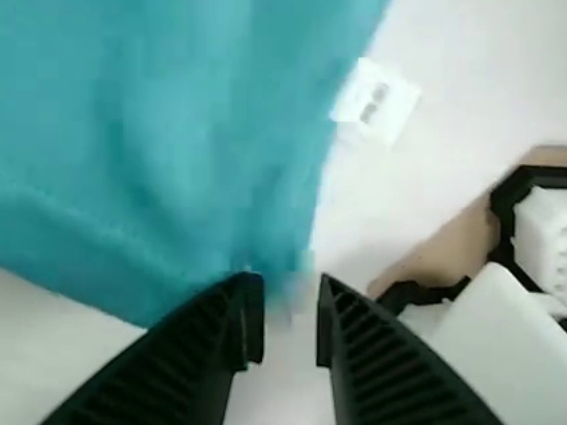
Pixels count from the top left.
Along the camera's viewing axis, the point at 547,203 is 0.18 m out.
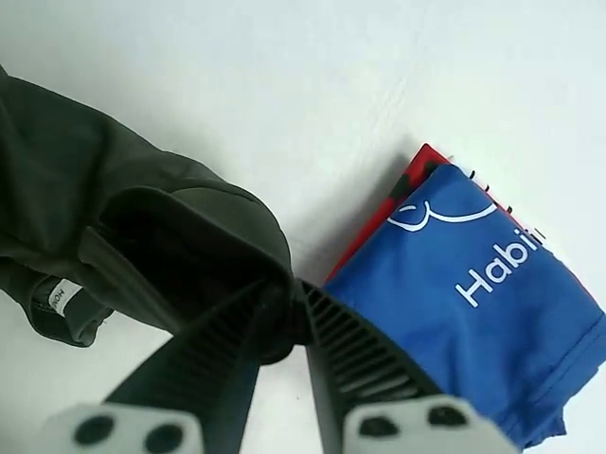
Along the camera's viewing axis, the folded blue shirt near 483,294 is 0.26 m out.
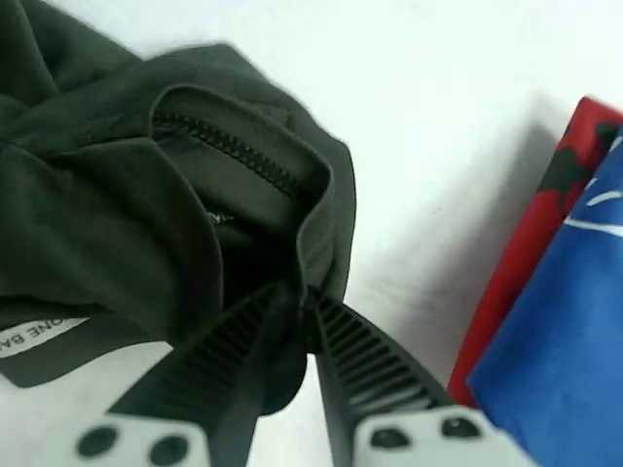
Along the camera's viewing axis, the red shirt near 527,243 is 0.17 m out.
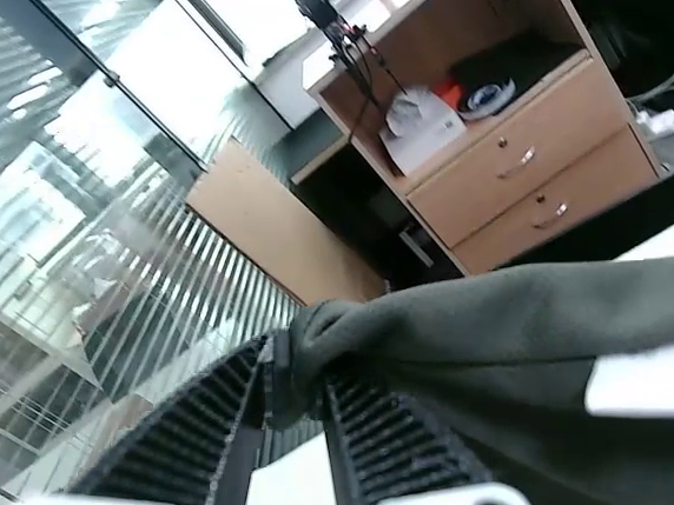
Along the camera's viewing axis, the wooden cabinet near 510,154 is 1.47 m out.
